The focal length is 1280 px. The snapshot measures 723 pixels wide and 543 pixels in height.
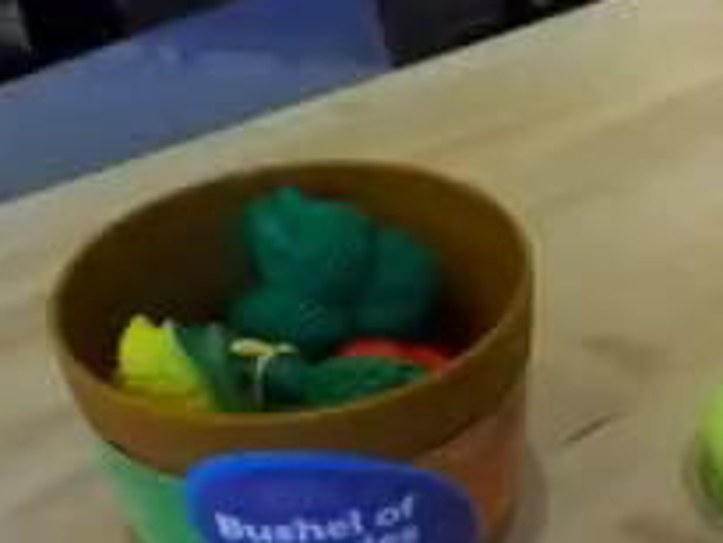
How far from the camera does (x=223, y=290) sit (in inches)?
17.17

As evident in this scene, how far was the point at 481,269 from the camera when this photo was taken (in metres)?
0.408

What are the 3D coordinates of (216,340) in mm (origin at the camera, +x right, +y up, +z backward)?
(-39, -19, -363)

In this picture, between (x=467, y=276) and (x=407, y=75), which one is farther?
(x=407, y=75)

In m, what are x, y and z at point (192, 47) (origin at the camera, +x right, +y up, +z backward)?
(-0.191, 0.258, -1.596)

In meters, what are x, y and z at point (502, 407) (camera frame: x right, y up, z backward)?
(0.039, -0.037, -0.351)

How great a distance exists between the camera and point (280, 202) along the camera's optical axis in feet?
1.377

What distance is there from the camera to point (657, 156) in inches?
24.69

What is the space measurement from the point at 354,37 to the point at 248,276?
131.2 cm

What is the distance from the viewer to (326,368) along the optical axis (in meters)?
0.357

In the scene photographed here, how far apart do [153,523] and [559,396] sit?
0.170 m

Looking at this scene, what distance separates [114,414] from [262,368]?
0.161 feet

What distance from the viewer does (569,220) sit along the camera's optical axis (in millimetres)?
585

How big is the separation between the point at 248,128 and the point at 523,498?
329 millimetres

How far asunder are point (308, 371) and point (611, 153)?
0.316 meters

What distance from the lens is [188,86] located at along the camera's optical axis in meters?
1.586

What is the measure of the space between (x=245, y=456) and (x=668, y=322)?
236 millimetres

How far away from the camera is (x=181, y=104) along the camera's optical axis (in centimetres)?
157.7

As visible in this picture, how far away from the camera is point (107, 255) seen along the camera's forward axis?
408 millimetres
